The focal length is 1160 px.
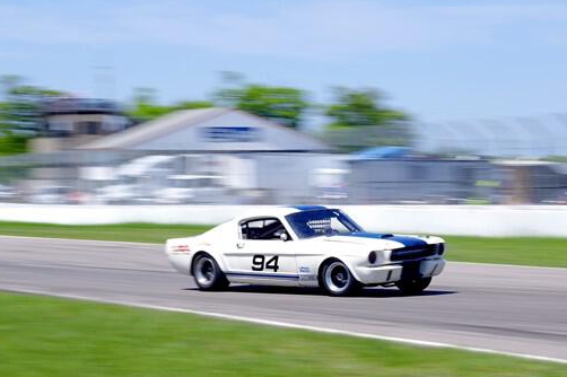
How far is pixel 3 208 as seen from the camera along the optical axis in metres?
48.6

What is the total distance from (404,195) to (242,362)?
20.9 metres

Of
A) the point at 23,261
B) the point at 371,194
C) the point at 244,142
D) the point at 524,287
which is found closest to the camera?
the point at 524,287

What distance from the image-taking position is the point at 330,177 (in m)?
32.7

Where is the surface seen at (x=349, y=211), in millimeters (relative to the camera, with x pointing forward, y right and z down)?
(30804, 1764, 618)

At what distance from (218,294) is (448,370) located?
296 inches

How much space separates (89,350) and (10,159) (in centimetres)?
4160

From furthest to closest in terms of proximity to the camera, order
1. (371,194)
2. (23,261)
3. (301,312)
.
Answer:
(371,194) → (23,261) → (301,312)

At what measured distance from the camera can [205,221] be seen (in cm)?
3672

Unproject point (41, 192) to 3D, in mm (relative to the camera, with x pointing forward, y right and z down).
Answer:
(47275, -9782, 167)

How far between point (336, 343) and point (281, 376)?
5.11 feet

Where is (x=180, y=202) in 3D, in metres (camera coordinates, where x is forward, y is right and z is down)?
(38.53, -3.42, 0.47)

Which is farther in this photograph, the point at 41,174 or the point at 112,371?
the point at 41,174

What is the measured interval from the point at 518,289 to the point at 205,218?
21872 millimetres

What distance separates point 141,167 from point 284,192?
737cm

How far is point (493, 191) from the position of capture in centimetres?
2838

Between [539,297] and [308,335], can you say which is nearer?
[308,335]

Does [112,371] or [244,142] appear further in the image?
[244,142]

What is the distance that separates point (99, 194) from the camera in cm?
4309

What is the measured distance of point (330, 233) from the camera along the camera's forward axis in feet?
51.1

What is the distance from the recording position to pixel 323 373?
29.6 ft

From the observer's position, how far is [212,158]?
38.1m

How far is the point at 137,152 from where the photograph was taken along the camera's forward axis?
40.7 metres
